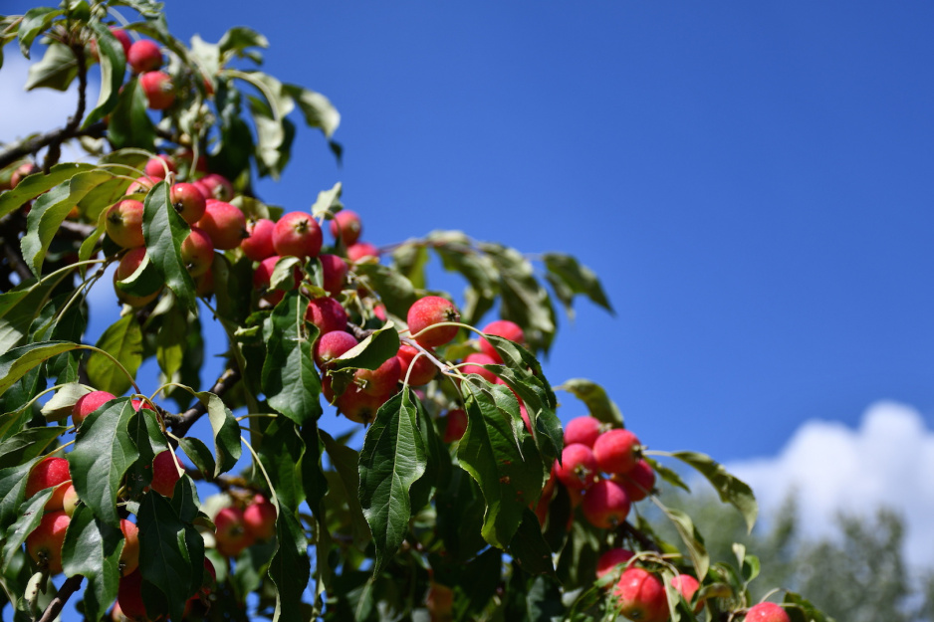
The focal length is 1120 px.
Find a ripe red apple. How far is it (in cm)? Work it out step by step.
Position in the image: (48, 540)
Edge pixels: (43, 567), (55, 512)
Span in pixels = sqrt((55 - 43)**2 + (567 - 512)**2) = 56 px
Actual span ~ 2.5 cm
Depth = focal length * actual span / span in pixels = 1120 * 2.5 / 56 = 50.0 cm
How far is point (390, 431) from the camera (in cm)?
49.5
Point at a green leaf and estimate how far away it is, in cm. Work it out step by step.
Position in the image: (391, 473)
Edge pixels: (375, 574), (405, 387)
Span in pixels = sqrt((405 - 375)**2 + (574 - 387)**2) = 189 px
Actual span ~ 8.2 cm
Depth = focal length * actual span / span in pixels = 1120 * 8.2 / 189 = 48.6 cm
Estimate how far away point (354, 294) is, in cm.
61.8
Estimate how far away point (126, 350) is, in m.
0.62
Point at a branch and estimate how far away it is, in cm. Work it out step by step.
Position in the image: (199, 407)
Edge pixels: (172, 431), (238, 370)
Span in pixels = sqrt((238 - 172)**2 + (431 - 370)**2) = 90 px
Actual span ~ 4.3 cm
Depth = focal length * actual span / span in pixels = 1120 * 4.3 / 90 = 53.5 cm
